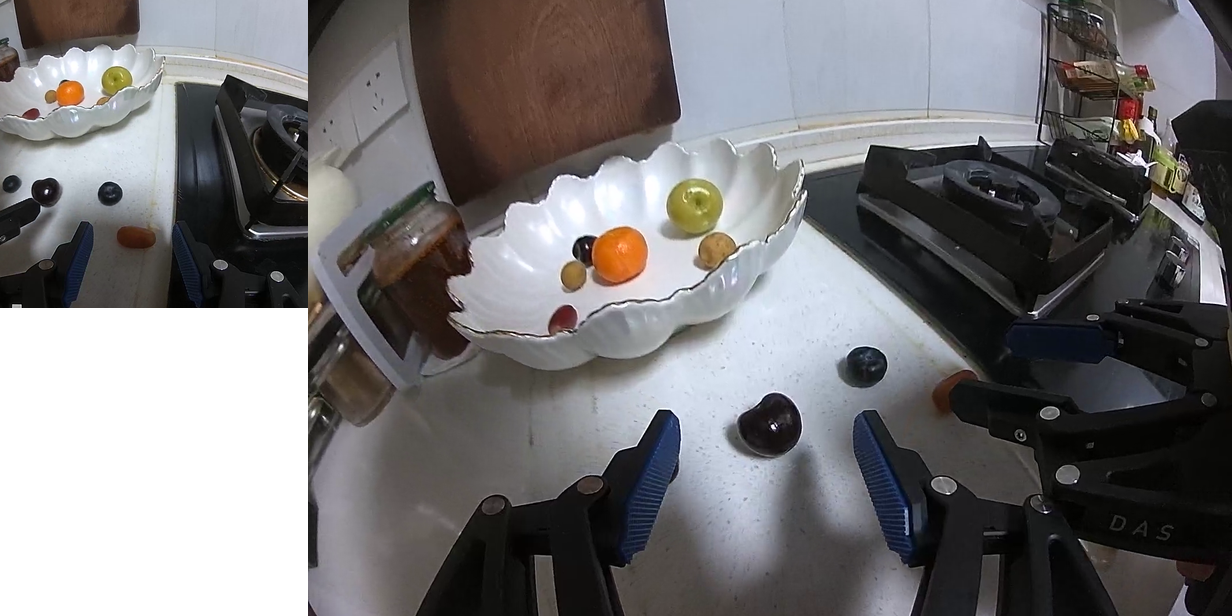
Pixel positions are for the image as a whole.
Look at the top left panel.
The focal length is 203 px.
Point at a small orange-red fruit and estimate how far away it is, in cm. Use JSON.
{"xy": [136, 237], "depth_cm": 14.8}
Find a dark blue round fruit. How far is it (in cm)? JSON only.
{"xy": [110, 193], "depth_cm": 17.8}
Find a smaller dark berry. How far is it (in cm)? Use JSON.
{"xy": [11, 183], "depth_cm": 19.6}
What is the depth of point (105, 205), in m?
0.183
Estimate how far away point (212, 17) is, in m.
0.282
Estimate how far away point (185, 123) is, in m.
0.257
